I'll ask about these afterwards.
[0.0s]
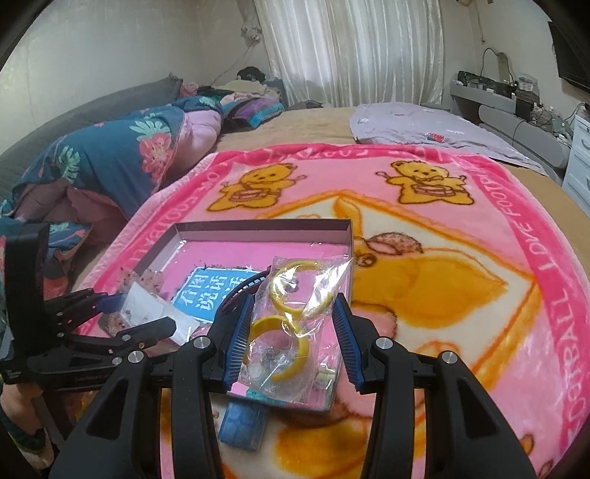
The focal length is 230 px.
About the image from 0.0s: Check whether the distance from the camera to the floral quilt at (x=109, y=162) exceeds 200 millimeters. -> Yep.
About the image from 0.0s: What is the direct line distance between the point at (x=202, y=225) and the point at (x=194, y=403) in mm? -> 341 millimeters.
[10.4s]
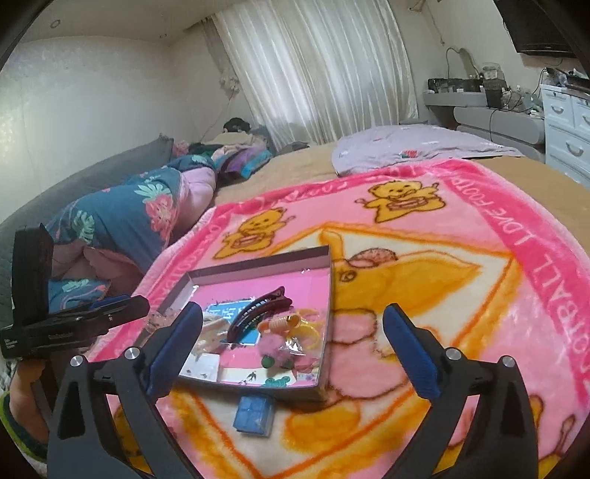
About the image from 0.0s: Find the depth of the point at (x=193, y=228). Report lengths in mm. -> 363 millimeters.
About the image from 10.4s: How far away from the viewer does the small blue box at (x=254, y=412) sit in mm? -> 165 millimeters.
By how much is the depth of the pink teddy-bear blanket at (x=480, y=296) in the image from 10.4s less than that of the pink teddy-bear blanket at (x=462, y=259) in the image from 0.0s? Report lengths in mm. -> 39 millimeters.
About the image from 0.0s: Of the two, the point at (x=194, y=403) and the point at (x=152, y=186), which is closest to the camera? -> The point at (x=194, y=403).
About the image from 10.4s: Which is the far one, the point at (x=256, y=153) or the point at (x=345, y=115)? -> The point at (x=345, y=115).
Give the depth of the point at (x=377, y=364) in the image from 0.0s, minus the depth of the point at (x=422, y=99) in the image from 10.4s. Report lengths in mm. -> -2026 millimeters.
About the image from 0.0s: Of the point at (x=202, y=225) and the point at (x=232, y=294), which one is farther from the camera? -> The point at (x=202, y=225).
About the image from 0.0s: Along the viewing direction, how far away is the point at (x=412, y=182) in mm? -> 417 millimeters.
